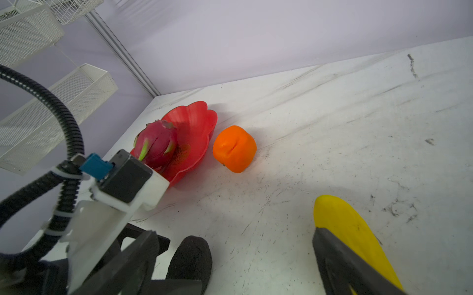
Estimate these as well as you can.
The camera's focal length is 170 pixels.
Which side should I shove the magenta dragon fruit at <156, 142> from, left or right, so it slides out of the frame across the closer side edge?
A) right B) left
A
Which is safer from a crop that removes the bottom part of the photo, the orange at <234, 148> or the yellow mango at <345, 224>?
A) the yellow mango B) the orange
B
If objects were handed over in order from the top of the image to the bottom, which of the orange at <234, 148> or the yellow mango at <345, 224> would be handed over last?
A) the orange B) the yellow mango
B
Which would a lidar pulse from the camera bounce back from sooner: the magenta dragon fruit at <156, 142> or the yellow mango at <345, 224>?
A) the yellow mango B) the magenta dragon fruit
A
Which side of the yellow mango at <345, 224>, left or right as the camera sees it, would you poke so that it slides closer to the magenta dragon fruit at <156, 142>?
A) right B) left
A
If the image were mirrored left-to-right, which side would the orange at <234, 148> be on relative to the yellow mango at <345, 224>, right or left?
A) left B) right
B
